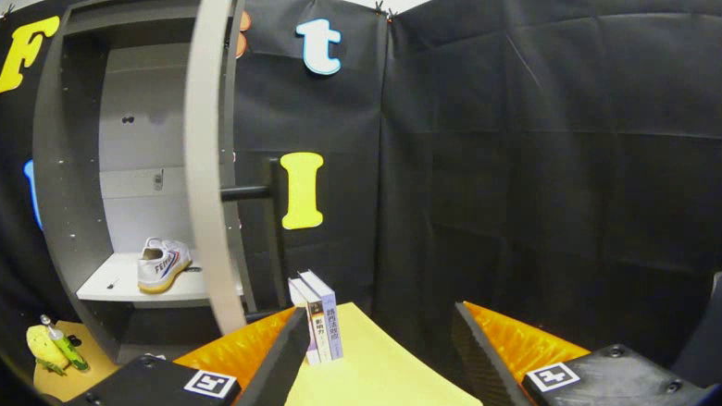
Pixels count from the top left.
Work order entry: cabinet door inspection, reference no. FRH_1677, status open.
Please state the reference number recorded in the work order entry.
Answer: The recorded reference number is FRH_1677.
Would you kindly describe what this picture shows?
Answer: A gripper with two orange-padded fingers faces an open grey cabinet holding a white shoe, with two books standing on a yellow surface and colourful letters on a black backdrop.
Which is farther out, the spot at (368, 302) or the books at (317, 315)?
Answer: the spot at (368, 302)
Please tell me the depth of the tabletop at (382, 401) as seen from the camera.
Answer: 0.502 metres
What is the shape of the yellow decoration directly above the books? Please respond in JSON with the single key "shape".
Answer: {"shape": "letter I"}
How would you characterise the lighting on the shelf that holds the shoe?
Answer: Bright and clear
